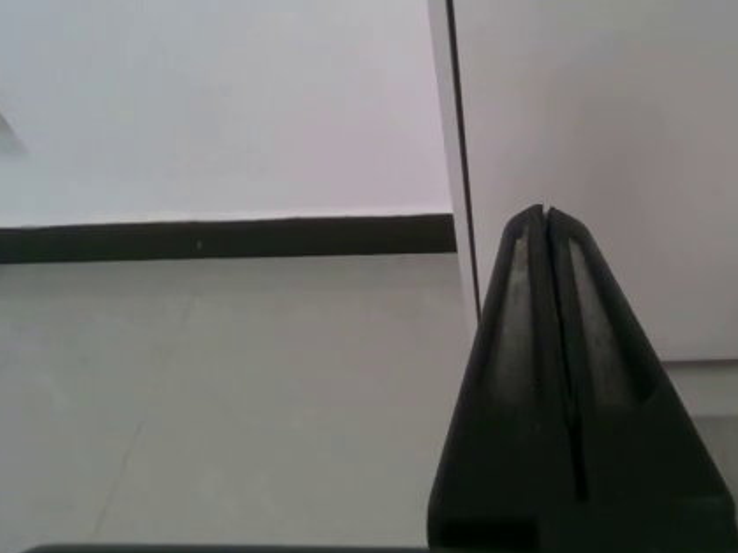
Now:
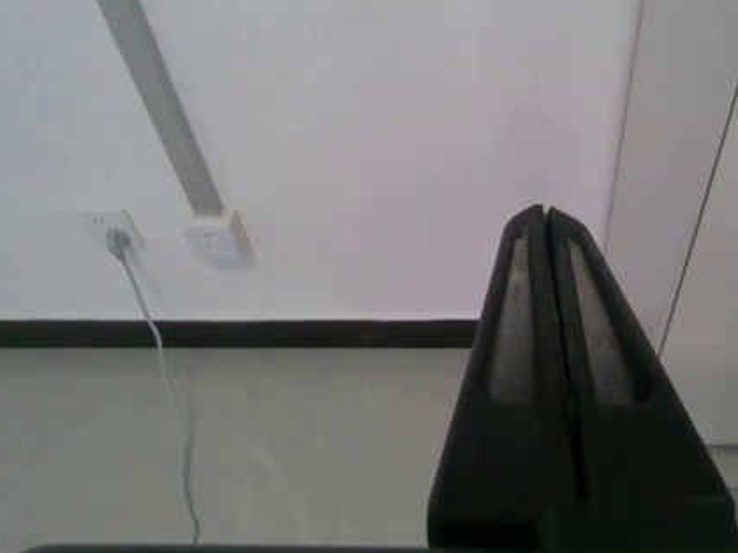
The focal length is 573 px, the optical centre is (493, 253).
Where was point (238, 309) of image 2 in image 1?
[20, 212]
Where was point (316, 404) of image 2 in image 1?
[122, 327]
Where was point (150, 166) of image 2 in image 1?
out of view
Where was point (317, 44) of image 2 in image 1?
out of view
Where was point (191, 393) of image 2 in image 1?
out of view
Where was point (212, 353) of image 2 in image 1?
[9, 271]
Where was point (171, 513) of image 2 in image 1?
out of view
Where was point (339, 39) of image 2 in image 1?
out of view
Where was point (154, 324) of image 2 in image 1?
out of view
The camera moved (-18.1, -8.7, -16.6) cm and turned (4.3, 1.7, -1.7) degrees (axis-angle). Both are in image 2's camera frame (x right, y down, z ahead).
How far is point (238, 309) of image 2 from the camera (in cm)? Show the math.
Same point in image 1: (20, 212)
Lens distortion: small
Without the rotation = (20, 212) rotated by (-4.3, -1.7, 1.7) degrees = (-7, 240)
Shift in x = -7 - 238 = -245 px
Pixels from centre = -7 - 493 = -500 px
Depth = (focal length × move right - pixels from centre × move ahead) / shift = (573 × (-18.1) - (-500) × (-16.6)) / (-245) = (-10371.3 - 8300) / (-245) = -18671.3 / (-245) = 76.2 cm
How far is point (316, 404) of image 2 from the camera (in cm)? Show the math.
Same point in image 1: (122, 327)
Lens distortion: small
Without the rotation = (122, 327) rotated by (-4.3, -1.7, 1.7) degrees = (90, 361)
Shift in x = 90 - 316 = -226 px
Pixels from centre = 90 - 493 = -403 px
Depth = (focal length × move right - pixels from centre × move ahead) / shift = (573 × (-18.1) - (-403) × (-16.6)) / (-226) = (-10371.3 - 6689.8) / (-226) = -17061.1 / (-226) = 75.5 cm
